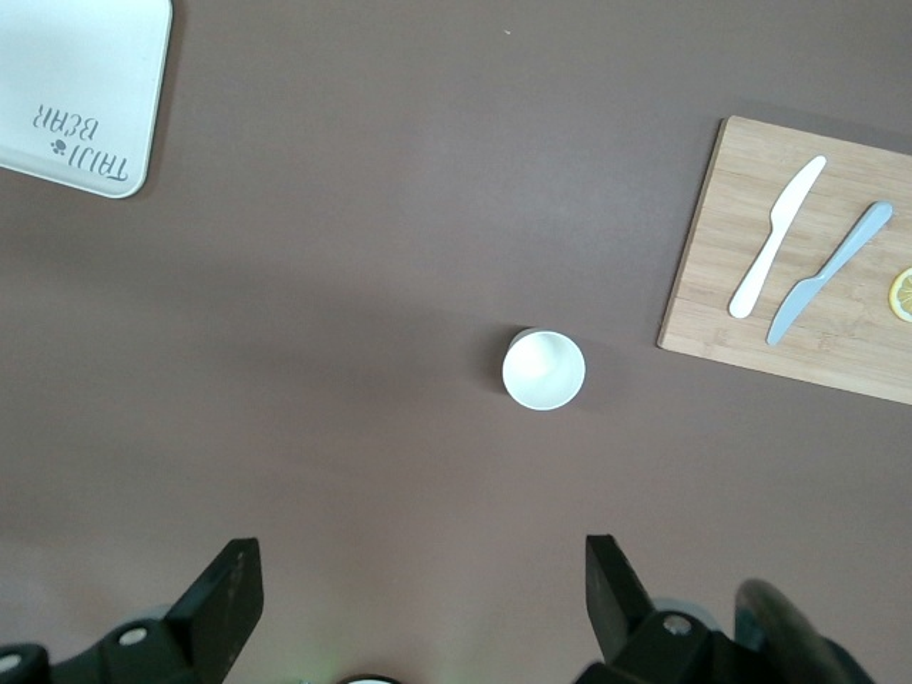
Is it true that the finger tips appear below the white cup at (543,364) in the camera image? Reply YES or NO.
YES.

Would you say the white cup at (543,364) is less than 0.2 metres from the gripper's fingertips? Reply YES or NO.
NO.

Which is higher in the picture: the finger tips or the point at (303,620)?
The finger tips.

